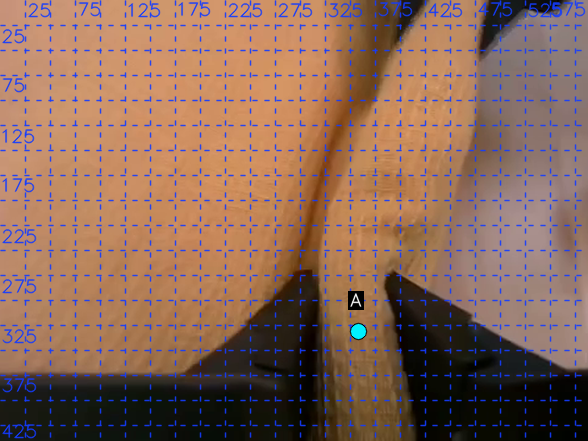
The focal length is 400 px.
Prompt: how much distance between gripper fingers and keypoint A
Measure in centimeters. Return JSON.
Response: {"result_cm": 2}

